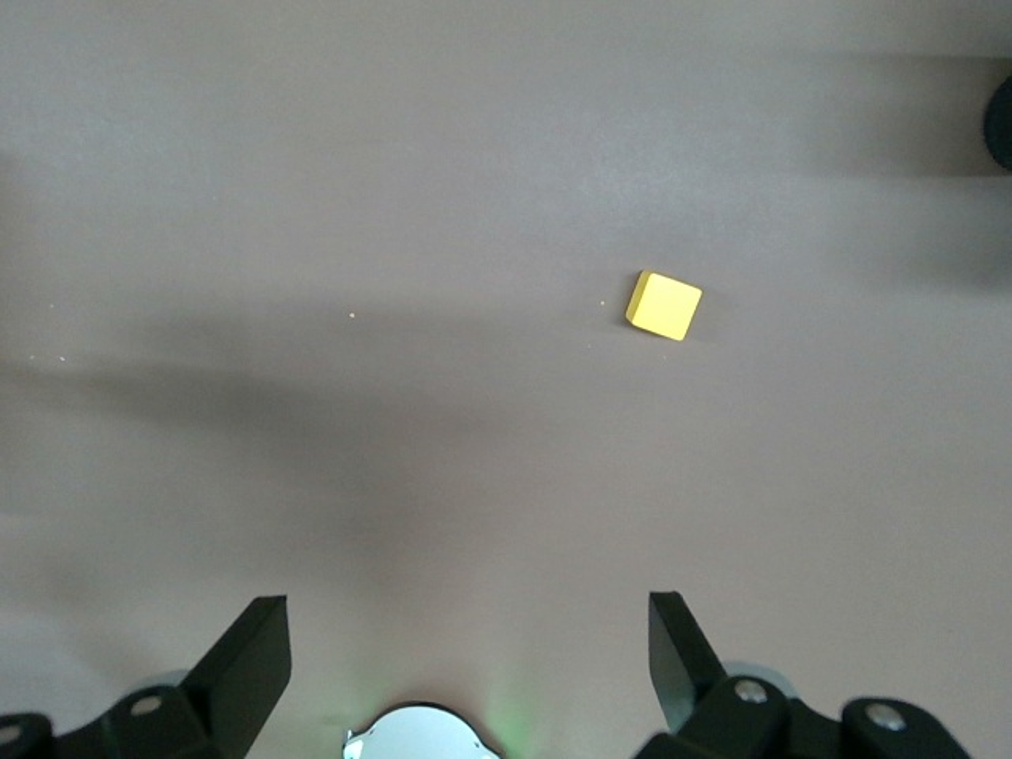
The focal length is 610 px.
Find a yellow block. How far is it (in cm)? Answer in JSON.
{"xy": [661, 307], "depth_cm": 55.1}
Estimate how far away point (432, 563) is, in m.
0.674
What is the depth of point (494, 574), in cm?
67.4
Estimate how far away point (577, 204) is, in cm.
57.7
